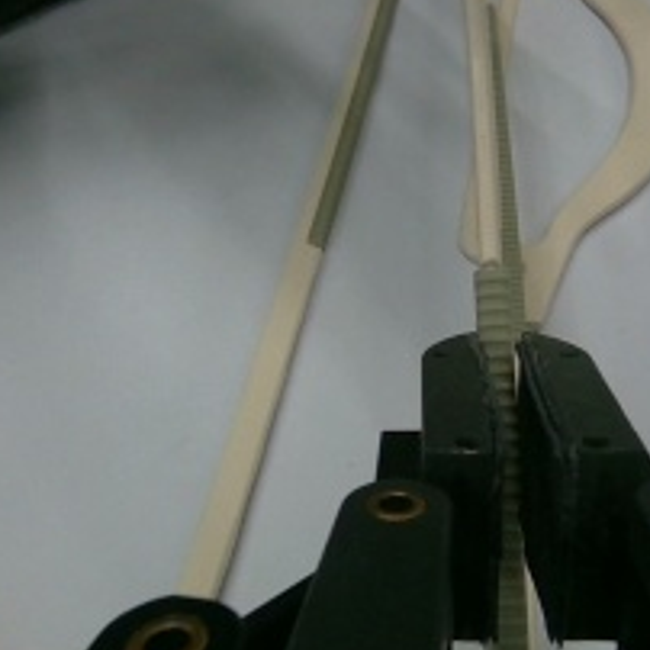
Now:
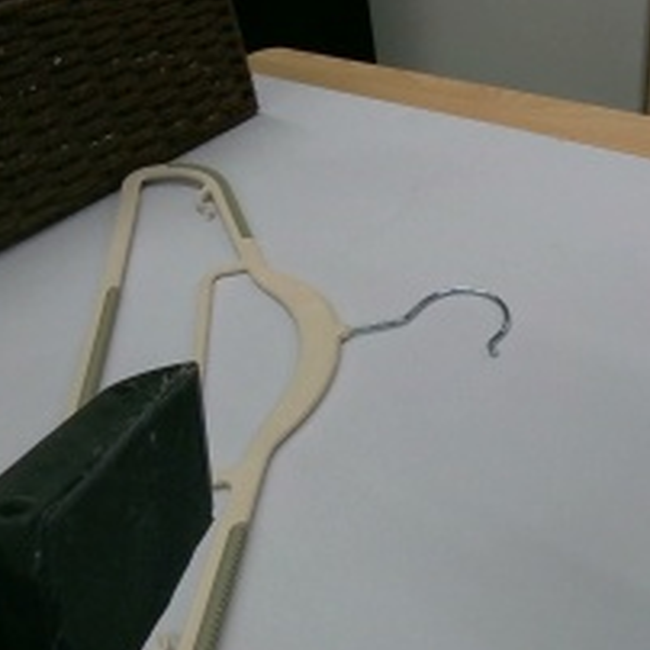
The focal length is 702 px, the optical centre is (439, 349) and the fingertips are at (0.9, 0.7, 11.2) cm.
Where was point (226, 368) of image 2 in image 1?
[532, 106]
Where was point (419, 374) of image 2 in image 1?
out of view
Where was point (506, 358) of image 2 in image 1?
out of view
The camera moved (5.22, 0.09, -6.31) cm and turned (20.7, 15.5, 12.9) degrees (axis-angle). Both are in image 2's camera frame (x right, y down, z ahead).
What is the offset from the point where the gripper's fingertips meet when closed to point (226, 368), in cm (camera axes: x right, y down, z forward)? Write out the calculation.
In image 1: (532, 106)
Lens distortion: small
With the camera's turn undone = (532, 106) rotated by (-20.7, -15.5, -12.9) degrees = (314, 375)
Parallax in x = 314 − 226 = 88 px
Pixels from centre = 314 − 439 = -125 px
Depth = (focal length × move right − pixels from centre × move ahead) ÷ parallax = (702 × 5.22 − (-125) × (-6.31)) ÷ 88 = (3664.44 − 788.75) ÷ 88 = 2875.69 ÷ 88 = 32.7 cm
Right of the camera = (x − centre x) × depth ÷ focal length = (226 − 439) × 32.7 ÷ 702 = -9.9 cm
Down from the camera = (y − centre y) × depth ÷ focal length = (368 − 349) × 32.7 ÷ 702 = 0.9 cm
Offset = (right, down, depth) − fingertips = (-9.9, 0.9, 32.7) − (0.9, 0.7, 11.2) = (-10.8, 0.2, 21.5) cm
If I closed now, would that point be between the fingertips? no
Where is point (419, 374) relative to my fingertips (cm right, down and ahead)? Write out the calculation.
In image 1: out of view, so can't triangulate
Depth by eye ≈ 31.1 cm
Right of the camera = (x − centre x) × depth ÷ focal length = (419 − 439) × 31.1 ÷ 702 = -0.9 cm
Down from the camera = (y − centre y) × depth ÷ focal length = (374 − 349) × 31.1 ÷ 702 = 1.1 cm
Offset = (right, down, depth) − fingertips = (-0.9, 1.1, 31.1) − (0.9, 0.7, 11.2) = (-1.8, 0.4, 19.9) cm
If I closed now, would that point be between the fingertips? no
